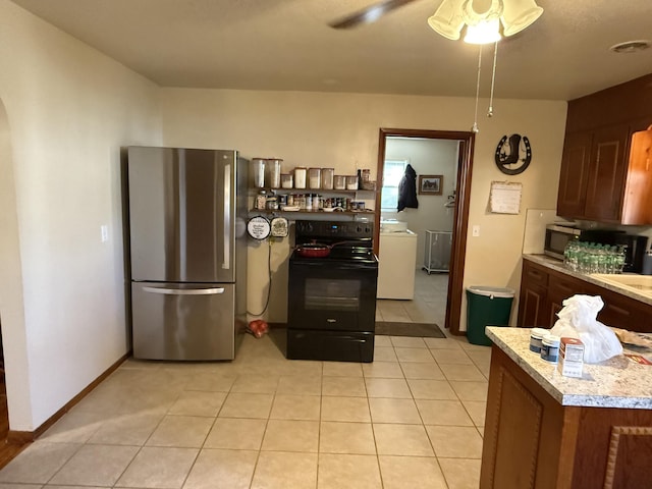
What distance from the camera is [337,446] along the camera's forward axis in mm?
2250

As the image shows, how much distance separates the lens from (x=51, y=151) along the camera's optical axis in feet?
7.50

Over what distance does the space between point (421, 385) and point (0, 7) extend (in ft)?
10.7

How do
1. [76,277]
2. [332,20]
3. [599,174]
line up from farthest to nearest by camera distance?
[599,174] > [76,277] > [332,20]

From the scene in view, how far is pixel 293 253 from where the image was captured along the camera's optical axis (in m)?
3.46

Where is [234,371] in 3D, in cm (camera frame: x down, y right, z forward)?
(96, -69, 312)

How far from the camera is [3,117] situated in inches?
78.0

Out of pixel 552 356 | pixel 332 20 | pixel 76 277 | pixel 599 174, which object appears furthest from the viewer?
pixel 599 174

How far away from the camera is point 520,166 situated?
149 inches

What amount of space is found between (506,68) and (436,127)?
3.31ft

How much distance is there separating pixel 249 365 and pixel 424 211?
182 inches

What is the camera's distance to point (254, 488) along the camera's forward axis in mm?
1928

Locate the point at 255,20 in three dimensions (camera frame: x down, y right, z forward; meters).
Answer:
(-1.17, -0.37, 2.15)

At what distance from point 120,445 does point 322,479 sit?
3.63 ft

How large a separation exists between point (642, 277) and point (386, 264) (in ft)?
8.98

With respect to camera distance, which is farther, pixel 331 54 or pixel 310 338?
pixel 310 338

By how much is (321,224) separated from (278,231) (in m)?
0.40

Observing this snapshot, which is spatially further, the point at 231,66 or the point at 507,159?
the point at 507,159

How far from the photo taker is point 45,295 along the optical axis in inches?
89.6

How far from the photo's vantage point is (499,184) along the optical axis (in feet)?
12.5

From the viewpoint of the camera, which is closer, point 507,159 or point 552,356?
point 552,356

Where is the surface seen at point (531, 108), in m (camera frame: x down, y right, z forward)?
(-1.23, 1.86, 3.72)

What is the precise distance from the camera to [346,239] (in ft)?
12.6
